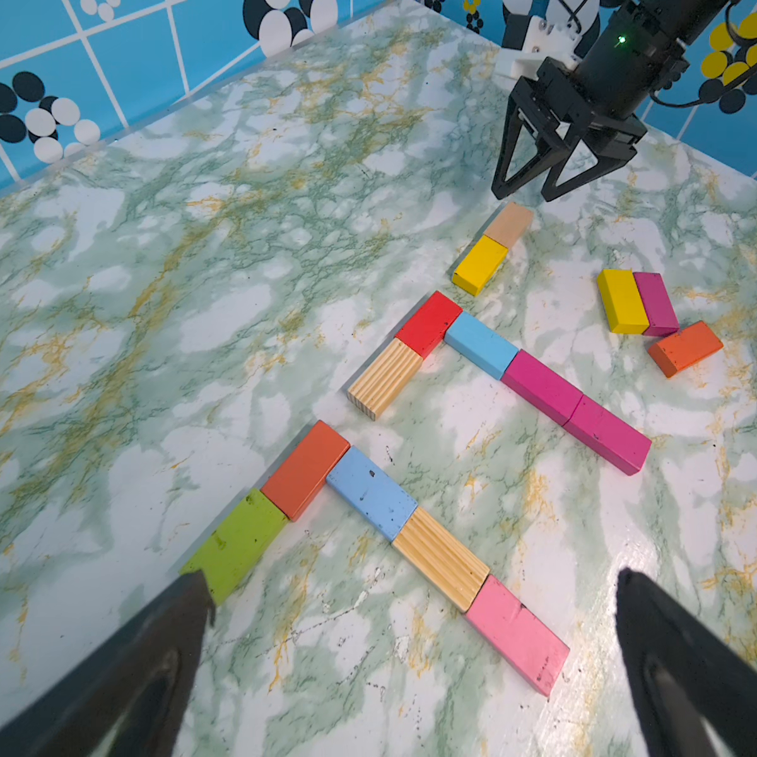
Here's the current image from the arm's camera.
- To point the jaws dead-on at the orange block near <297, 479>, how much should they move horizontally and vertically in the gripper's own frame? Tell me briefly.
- Move 72 mm left and 115 mm down.
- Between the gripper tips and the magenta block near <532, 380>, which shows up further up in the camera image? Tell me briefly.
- The magenta block near <532, 380> is further up in the camera image.
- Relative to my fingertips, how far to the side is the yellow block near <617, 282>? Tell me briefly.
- Just about 204 mm right.
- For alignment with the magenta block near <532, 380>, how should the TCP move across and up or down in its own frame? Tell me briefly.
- Shift 105 mm right and 85 mm down.
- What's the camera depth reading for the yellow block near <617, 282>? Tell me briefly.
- Estimated at 405 mm.
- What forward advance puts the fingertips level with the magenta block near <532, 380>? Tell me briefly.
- The magenta block near <532, 380>: 237 mm.
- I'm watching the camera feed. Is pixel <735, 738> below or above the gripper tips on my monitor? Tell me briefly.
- In the picture, pixel <735, 738> is below the gripper tips.
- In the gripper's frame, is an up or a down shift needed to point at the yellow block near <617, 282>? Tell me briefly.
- It's down in the gripper's frame.
